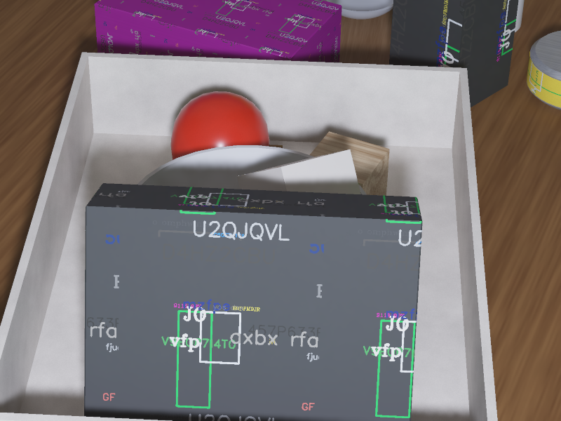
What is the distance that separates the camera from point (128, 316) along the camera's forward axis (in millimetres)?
891

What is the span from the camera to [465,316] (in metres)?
1.034

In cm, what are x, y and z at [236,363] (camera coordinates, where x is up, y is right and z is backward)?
(-9.1, -2.6, -89.5)

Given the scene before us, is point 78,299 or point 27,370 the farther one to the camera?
point 78,299

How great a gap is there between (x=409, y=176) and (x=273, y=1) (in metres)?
0.208

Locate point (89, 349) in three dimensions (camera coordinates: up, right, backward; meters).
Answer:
(-0.082, -0.113, -0.897)

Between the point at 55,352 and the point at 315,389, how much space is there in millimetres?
208

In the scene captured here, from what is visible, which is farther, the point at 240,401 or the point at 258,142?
the point at 258,142

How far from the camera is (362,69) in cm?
117.1

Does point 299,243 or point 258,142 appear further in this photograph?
point 258,142

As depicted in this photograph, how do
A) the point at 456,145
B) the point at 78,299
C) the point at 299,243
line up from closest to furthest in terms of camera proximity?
the point at 299,243 → the point at 78,299 → the point at 456,145

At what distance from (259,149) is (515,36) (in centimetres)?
36.8

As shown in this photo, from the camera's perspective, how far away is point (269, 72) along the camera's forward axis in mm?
1177

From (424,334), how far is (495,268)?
0.095 metres

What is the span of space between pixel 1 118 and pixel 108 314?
0.396 meters

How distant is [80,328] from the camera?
1.033 m

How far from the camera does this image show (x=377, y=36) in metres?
1.354

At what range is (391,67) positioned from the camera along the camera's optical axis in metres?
1.171

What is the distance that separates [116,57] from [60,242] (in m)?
0.168

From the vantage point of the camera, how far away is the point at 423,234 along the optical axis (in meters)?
1.123

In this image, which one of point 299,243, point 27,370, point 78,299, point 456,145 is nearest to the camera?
point 299,243

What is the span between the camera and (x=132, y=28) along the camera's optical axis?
49.77 inches

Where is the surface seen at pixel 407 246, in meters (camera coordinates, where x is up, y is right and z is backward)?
(-0.021, 0.073, -0.874)
